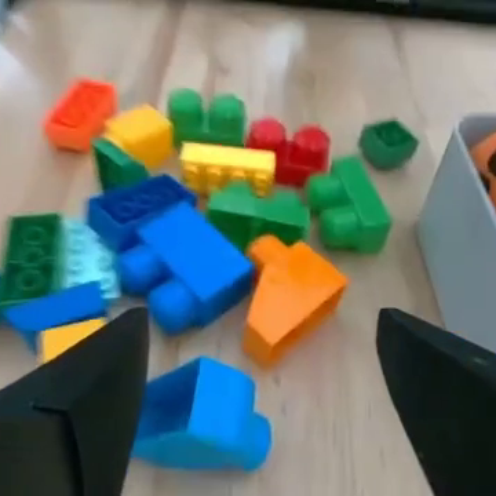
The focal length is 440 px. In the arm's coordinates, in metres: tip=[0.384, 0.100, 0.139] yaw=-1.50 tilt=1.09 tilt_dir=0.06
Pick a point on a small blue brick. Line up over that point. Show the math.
Small blue brick: pixel (204, 433)
Spot straight below the gripper: (246, 449)
Offset right in the picture ≈ -0.016 m
Offset up in the picture ≈ -0.001 m
Picture right, in the arm's axes = (cos(yaw), sin(yaw)) = (cos(-1.50), sin(-1.50)) = (0.071, -0.997)
Picture up, in the arm's axes = (-sin(yaw), cos(yaw)) = (0.997, 0.071)
Move = offset right × picture right + offset up × picture up = -0.016 × (0.071, -0.997) + (-0.001) × (0.997, 0.071) = (-0.002, 0.016) m
Goal = tip + move = (0.384, 0.100) + (-0.002, 0.016) = (0.382, 0.116) m
Distance to move = √((-0.002)² + 0.016²) = 0.016 m
Lined up before the move (within 0.02 m)? 0.016 < 0.02, so yes
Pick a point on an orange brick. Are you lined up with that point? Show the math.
Orange brick: pixel (302, 283)
Spot straight below the gripper: (246, 449)
Offset right in the picture ≈ 0.033 m
Offset up in the picture ≈ 0.090 m
Picture right, in the arm's axes = (cos(yaw), sin(yaw)) = (cos(-1.50), sin(-1.50)) = (0.071, -0.997)
Picture up, in the arm's axes = (-sin(yaw), cos(yaw)) = (0.997, 0.071)
Move = offset right × picture right + offset up × picture up = 0.033 × (0.071, -0.997) + 0.090 × (0.997, 0.071) = (0.092, -0.027) m
Goal = tip + move = (0.384, 0.100) + (0.092, -0.027) = (0.476, 0.073) m
Distance to move = √(0.092² + (-0.027)²) = 0.096 m
Lined up (within 0.02 m)? 0.096 ≥ 0.02, so no
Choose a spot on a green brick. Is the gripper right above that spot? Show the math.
Green brick: pixel (346, 201)
Spot straight below the gripper: (246, 449)
Offset right in the picture ≈ 0.072 m
Offset up in the picture ≈ 0.161 m
Picture right, in the arm's axes = (cos(yaw), sin(yaw)) = (cos(-1.50), sin(-1.50)) = (0.071, -0.997)
Picture up, in the arm's axes = (-sin(yaw), cos(yaw)) = (0.997, 0.071)
Move = offset right × picture right + offset up × picture up = 0.072 × (0.071, -0.997) + 0.161 × (0.997, 0.071) = (0.166, -0.060) m
Goal = tip + move = (0.384, 0.100) + (0.166, -0.060) = (0.550, 0.040) m
Distance to move = √(0.166² + (-0.060)²) = 0.177 m
Lined up (within 0.02 m)? 0.177 ≥ 0.02, so no
